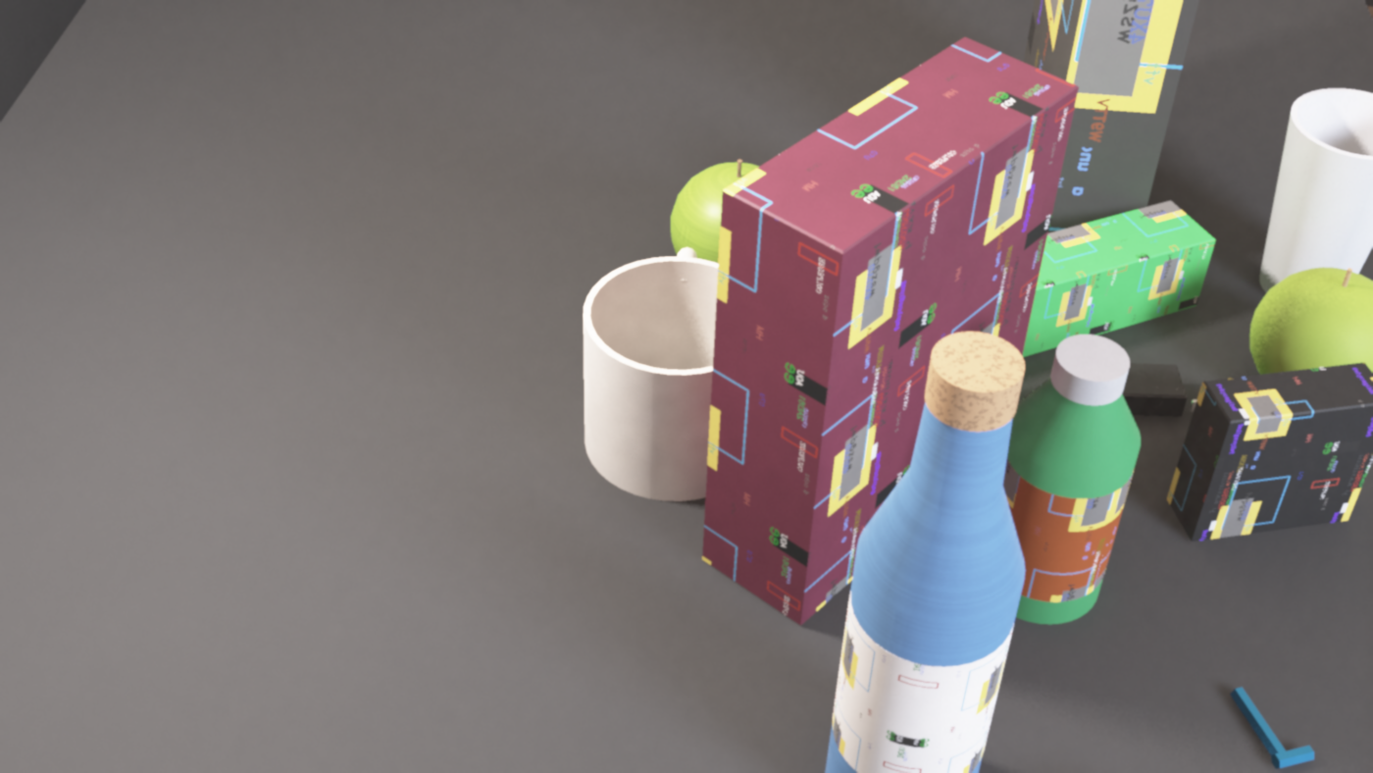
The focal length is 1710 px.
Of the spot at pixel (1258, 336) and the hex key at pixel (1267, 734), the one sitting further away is the spot at pixel (1258, 336).
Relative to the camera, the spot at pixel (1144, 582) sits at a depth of 79.4 cm.
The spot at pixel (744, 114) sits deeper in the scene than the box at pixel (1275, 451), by 30.2 cm.
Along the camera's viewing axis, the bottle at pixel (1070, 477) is 71.3 cm out.
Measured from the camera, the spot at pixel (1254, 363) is 91.5 cm away.
